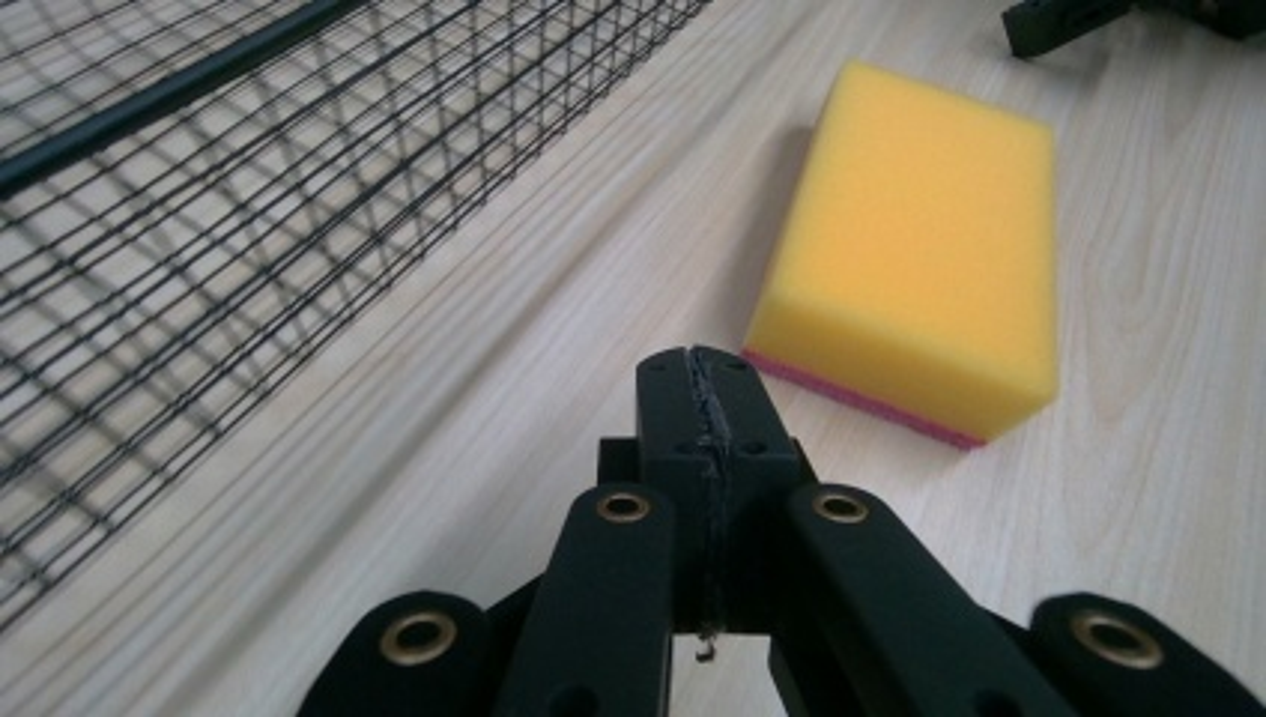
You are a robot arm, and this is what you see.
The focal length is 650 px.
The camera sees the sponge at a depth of 0.168 meters.
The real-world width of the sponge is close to 0.072 meters.
